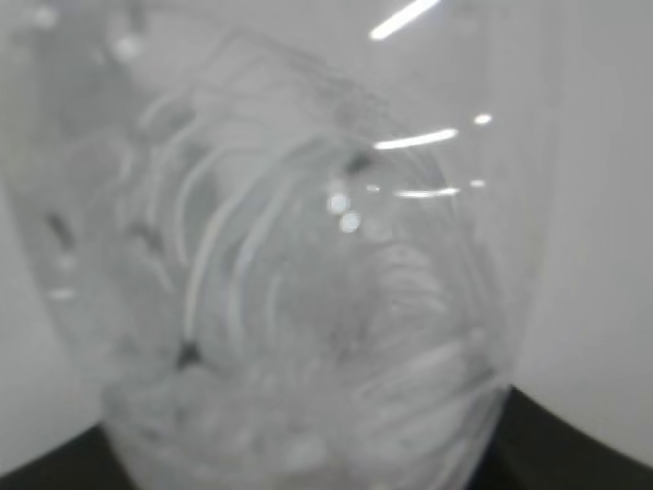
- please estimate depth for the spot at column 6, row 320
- Depth: 275 millimetres.
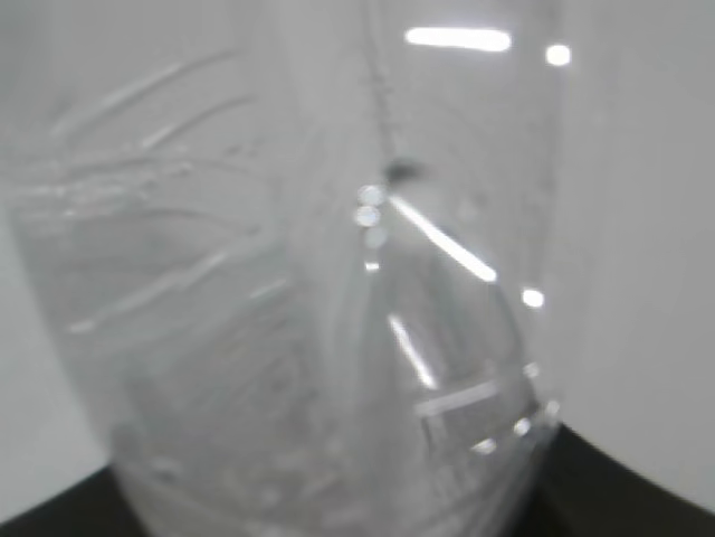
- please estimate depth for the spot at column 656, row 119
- Depth: 338 millimetres.
